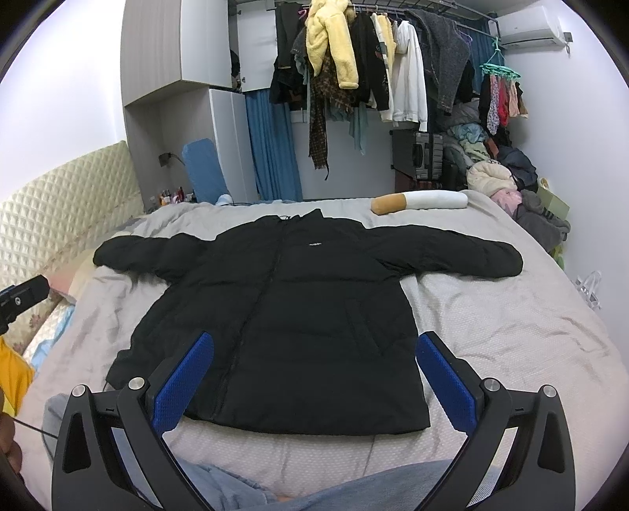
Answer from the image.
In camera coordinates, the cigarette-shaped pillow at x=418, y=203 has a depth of 814mm.
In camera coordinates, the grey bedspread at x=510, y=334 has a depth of 336mm.
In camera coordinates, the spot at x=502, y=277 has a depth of 472mm.
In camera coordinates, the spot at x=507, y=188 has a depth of 1175mm.
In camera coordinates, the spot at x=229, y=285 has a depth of 501mm.
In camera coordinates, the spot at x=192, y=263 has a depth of 595mm.
